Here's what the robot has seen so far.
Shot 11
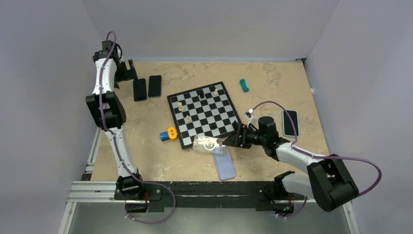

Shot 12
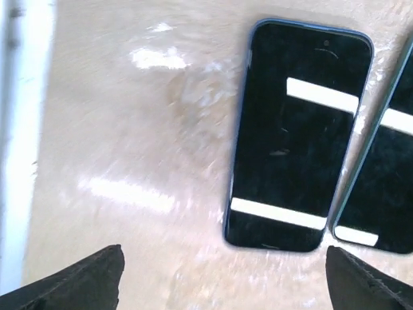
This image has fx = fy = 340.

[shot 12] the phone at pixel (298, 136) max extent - 0.146 m
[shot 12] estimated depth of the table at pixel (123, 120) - 0.205 m
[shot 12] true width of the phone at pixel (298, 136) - 0.071 m
